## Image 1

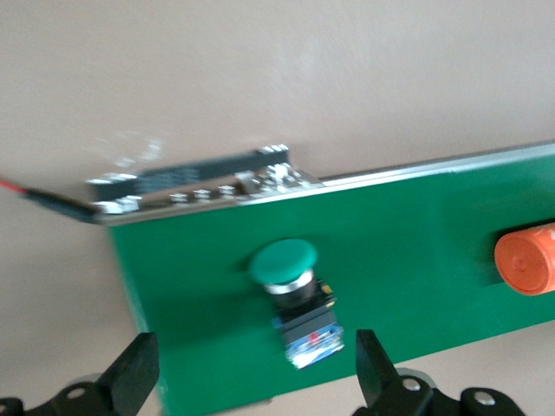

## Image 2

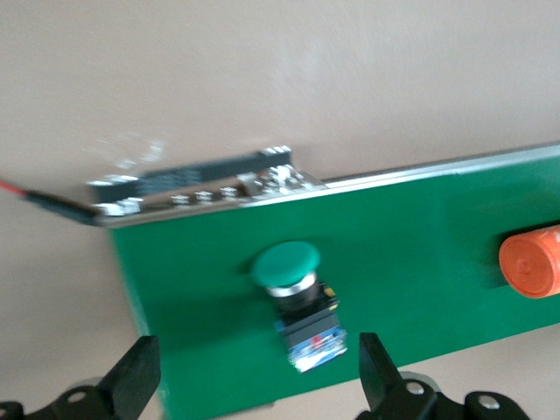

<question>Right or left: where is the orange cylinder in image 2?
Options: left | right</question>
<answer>right</answer>
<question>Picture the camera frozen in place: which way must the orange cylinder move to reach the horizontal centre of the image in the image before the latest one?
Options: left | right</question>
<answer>left</answer>
